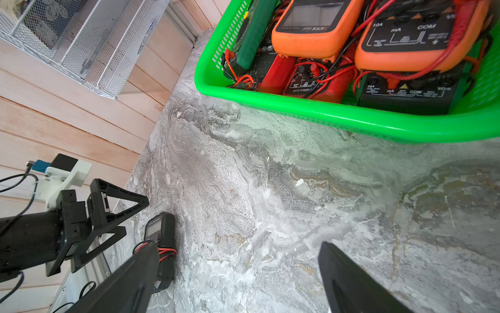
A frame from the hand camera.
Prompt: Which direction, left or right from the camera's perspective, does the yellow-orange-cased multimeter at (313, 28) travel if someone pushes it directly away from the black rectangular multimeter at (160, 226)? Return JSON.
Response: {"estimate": "right"}

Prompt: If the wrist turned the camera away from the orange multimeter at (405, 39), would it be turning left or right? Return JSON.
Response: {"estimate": "left"}

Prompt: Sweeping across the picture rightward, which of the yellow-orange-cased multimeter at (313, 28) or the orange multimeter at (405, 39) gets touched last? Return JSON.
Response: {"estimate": "the orange multimeter"}

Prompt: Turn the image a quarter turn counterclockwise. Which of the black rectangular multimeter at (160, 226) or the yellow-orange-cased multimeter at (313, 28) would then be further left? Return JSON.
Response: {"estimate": "the yellow-orange-cased multimeter"}

